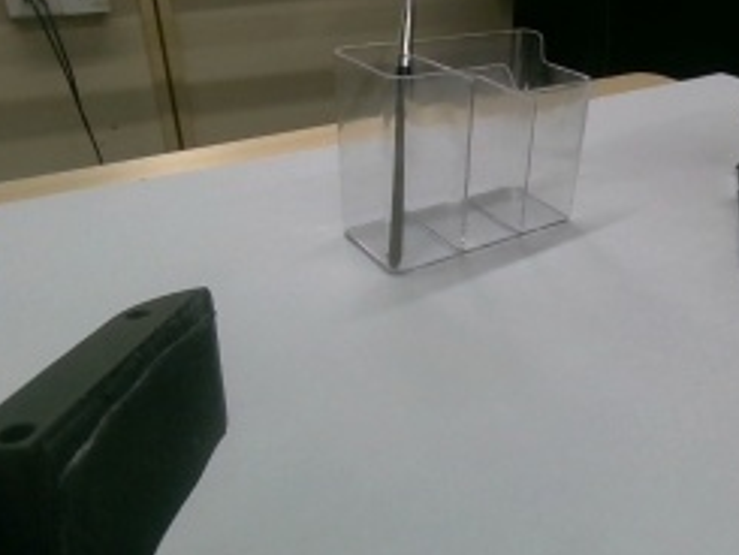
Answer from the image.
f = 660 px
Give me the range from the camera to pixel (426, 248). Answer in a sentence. Measured from the camera, pixel (426, 248) is 0.332m away.
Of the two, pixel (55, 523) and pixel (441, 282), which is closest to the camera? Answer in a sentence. Looking at pixel (55, 523) and pixel (441, 282), what sits nearer the lens is pixel (55, 523).
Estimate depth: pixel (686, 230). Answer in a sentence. Pixel (686, 230) sits 0.371m from the camera.
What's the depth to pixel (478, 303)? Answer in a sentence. From where the picture was taken, pixel (478, 303) is about 0.312m away.
